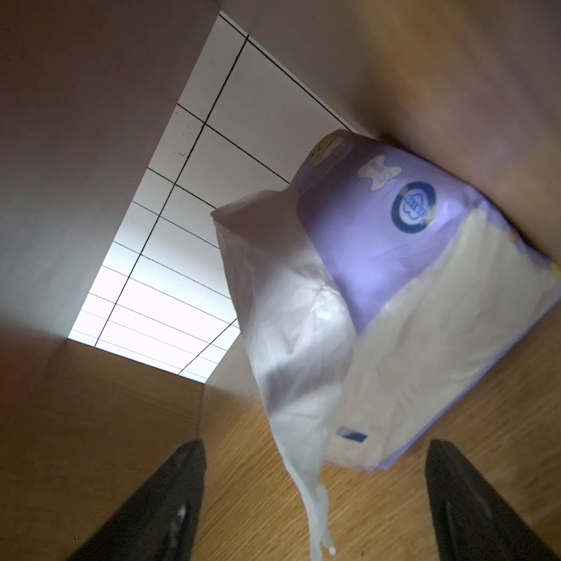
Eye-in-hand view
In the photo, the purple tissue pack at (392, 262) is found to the right of the gripper.
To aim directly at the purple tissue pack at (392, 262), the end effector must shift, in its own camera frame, up.
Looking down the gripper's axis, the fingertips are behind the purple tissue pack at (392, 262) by 0.043 m.
